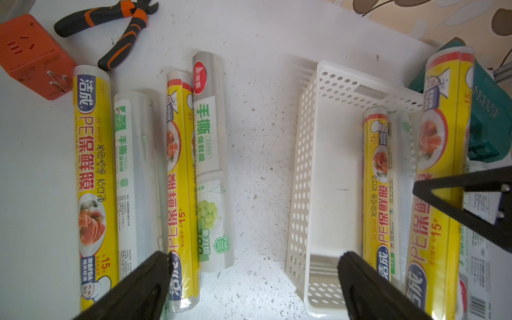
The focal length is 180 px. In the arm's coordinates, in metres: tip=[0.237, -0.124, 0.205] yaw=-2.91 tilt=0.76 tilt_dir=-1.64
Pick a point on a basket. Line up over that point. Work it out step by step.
Basket: at (342, 91)
Where the gripper would land: (225, 229)
Error right in the image ≈ 0.209 m
Error up in the image ≈ 0.222 m
Image right, in the arm's axes = (cos(yaw), sin(yaw)) = (cos(-2.91), sin(-2.91)) = (-0.973, -0.230)
Image up, in the arm's axes = (-sin(yaw), cos(yaw)) = (0.230, -0.973)
Move = error right × image right + error up × image up = 0.209 × (-0.973, -0.230) + 0.222 × (0.230, -0.973) = (-0.152, -0.264) m
Target = tip + move = (0.237, -0.124) + (-0.152, -0.264) = (0.085, -0.388) m
Distance to move = √((-0.152)² + (-0.264)²) = 0.305 m
Lined up before the move (within 0.02 m)? 0.305 ≥ 0.02, so no
